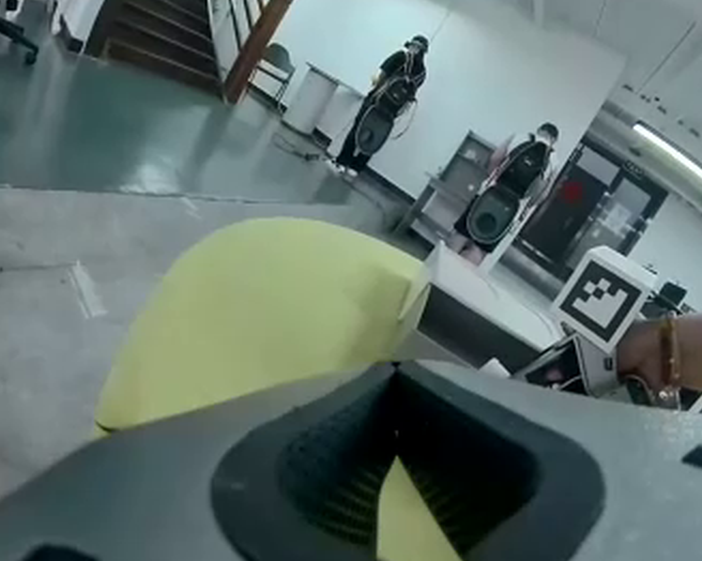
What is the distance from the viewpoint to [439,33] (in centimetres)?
282.1

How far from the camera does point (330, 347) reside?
31.0cm

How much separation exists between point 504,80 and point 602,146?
3.072m

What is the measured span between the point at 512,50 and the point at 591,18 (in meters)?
0.878

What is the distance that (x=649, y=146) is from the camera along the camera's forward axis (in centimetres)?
302.5

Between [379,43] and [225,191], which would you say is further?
[379,43]

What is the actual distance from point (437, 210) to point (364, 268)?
9.732 feet

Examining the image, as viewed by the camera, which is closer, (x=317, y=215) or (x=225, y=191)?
(x=225, y=191)

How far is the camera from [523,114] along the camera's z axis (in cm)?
267.5

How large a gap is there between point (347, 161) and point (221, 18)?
3358 mm

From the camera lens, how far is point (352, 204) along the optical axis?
2.363m

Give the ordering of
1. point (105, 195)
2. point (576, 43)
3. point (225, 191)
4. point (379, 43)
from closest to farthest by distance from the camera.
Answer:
point (105, 195)
point (225, 191)
point (576, 43)
point (379, 43)

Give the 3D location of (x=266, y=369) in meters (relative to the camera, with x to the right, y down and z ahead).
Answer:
(-0.065, 0.069, 0.252)

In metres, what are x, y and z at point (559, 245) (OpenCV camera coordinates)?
(3.654, -0.492, 4.999)

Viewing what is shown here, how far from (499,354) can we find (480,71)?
346.0cm

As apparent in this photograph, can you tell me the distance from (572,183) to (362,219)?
446.7cm

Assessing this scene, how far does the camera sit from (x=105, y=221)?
91.5 cm

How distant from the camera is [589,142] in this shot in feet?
14.022

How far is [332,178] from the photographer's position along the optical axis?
2639mm

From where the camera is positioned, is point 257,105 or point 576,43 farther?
point 257,105

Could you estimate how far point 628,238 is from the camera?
4.369 metres

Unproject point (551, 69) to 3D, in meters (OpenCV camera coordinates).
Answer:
(2.010, -2.050, 2.405)

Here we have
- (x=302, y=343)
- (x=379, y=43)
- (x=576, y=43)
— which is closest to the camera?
(x=302, y=343)
